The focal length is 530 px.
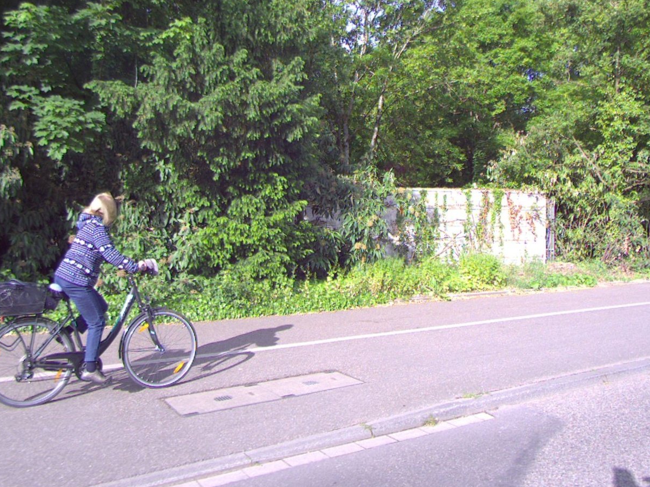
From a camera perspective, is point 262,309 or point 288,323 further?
point 262,309

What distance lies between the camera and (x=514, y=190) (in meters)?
19.5

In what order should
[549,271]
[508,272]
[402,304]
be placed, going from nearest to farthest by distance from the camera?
[402,304] < [508,272] < [549,271]

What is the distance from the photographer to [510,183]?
74.3 feet

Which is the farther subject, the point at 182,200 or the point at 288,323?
the point at 182,200

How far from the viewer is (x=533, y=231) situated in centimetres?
1983

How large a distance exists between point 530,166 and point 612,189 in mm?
3037

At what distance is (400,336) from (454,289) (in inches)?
170

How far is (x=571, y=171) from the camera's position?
77.3ft

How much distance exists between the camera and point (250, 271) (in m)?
8.86

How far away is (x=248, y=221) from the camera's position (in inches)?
346

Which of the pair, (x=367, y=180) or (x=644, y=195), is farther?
(x=644, y=195)

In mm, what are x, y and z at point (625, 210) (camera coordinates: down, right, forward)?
(-961, 9109, 17070)

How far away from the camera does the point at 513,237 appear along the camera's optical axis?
19527 mm

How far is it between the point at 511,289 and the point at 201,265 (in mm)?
6688

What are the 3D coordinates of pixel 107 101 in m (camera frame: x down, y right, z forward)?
(-1.81, -2.87, 6.78)

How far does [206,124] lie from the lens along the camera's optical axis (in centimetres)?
741

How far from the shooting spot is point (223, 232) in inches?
348

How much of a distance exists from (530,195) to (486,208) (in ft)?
5.65

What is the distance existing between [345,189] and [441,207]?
8.41m

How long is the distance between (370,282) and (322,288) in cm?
100

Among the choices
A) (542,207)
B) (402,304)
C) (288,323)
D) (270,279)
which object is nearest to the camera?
(288,323)

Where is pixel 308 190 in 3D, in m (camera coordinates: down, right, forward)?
(-1.04, -0.36, 10.83)
